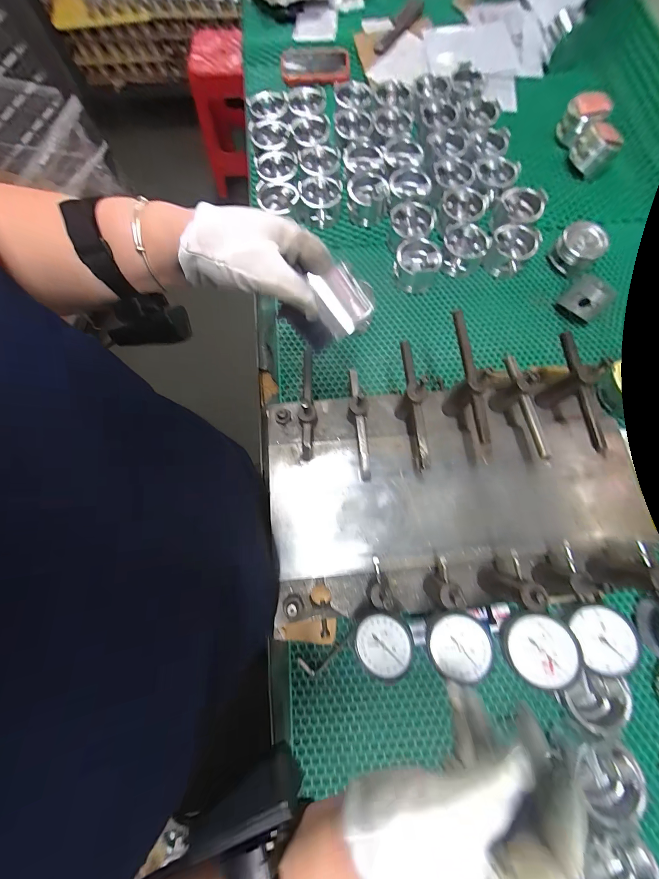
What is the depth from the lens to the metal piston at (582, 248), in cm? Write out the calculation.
Edge pixels: (552, 269), (602, 227)
True size across the view ≈ 12.1 cm
Size in pixels = sqrt((602 - 552)^2 + (269 - 227)^2) = 65 px
Focal length ≈ 290 px
Depth = focal length * true size / size in pixels = 290 * 12.1 / 65 = 54.0 cm
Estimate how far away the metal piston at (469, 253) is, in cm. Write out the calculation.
Edge pixels: (465, 223), (465, 276)
True size across the view ≈ 9.9 cm
Size in pixels = 276 - 223 = 53 px
Depth = focal length * true size / size in pixels = 290 * 9.9 / 53 = 54.2 cm
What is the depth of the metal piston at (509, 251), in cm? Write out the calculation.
Edge pixels: (487, 250), (538, 250)
True size across the view ≈ 9.4 cm
Size in pixels = 538 - 487 = 51 px
Depth = focal length * true size / size in pixels = 290 * 9.4 / 51 = 53.5 cm
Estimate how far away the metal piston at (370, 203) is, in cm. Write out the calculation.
Edge pixels: (366, 172), (366, 228)
True size across the view ≈ 11.0 cm
Size in pixels = 228 - 172 = 56 px
Depth = focal length * true size / size in pixels = 290 * 11.0 / 56 = 57.0 cm
